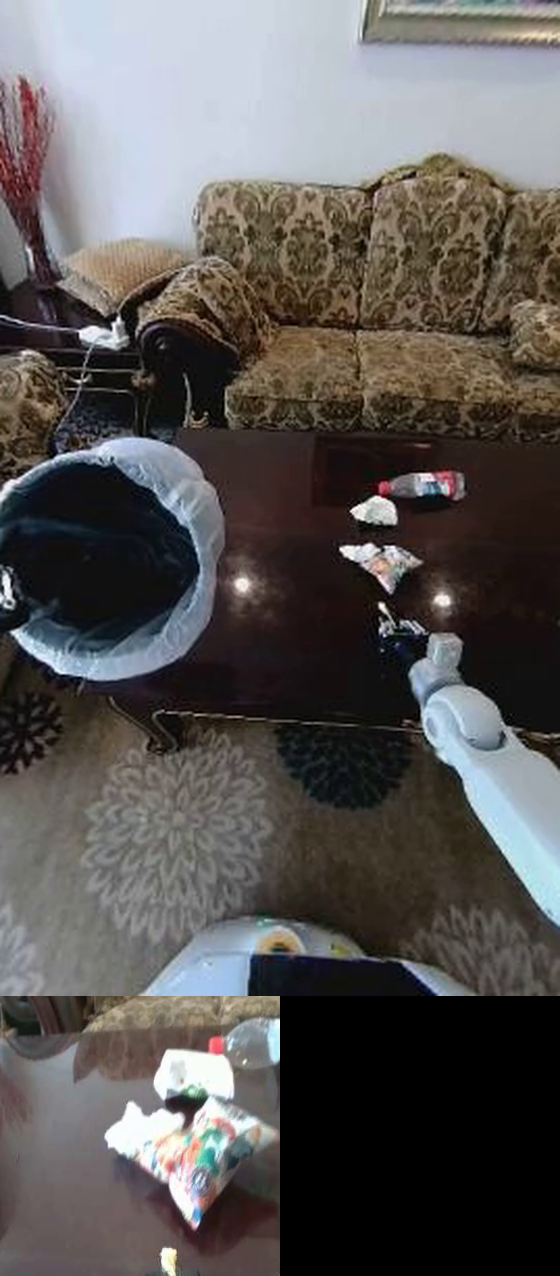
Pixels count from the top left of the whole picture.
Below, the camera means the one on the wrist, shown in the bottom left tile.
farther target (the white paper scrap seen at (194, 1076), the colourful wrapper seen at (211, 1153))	the white paper scrap
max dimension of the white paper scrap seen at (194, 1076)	10.7 centimeters
